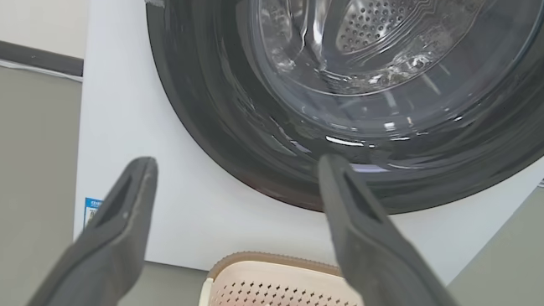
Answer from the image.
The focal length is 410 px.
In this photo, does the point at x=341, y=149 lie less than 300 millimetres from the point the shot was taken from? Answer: No.
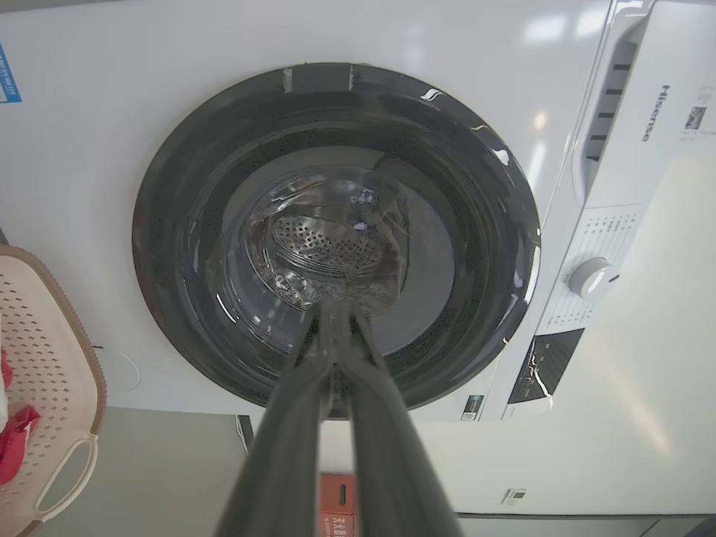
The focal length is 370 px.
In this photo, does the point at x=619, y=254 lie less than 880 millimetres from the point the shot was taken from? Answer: Yes.
